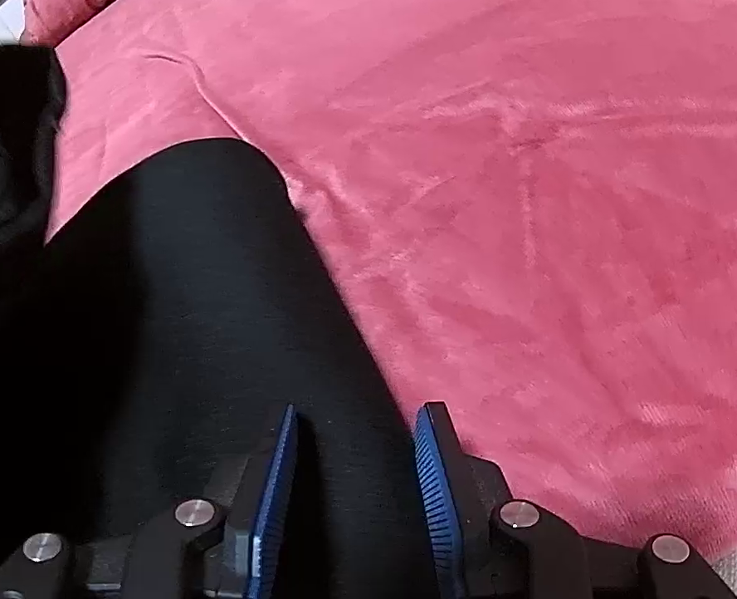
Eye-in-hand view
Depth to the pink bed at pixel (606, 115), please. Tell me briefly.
Approximately 0.198 metres.

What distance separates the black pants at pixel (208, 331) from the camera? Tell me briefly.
It's roughly 0.153 metres from the lens.

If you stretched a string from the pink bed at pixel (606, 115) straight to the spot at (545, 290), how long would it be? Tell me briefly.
Straight line: 0.095 metres.

